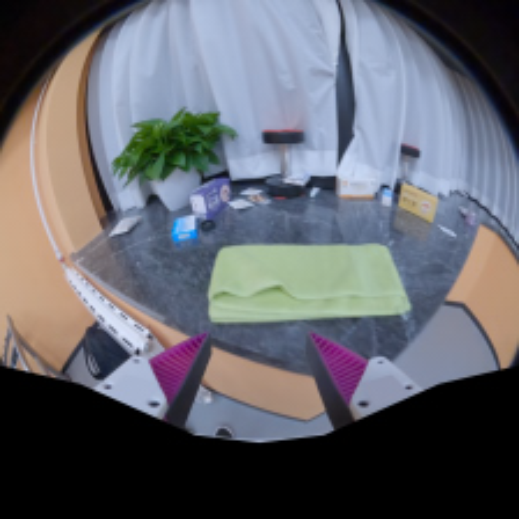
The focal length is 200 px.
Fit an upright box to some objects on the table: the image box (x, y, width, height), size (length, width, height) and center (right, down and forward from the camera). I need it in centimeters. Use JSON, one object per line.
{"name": "green towel", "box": [209, 246, 201, 76], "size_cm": [37.9, 17.8, 4.4], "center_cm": [10.2, 3.5, 37.7]}

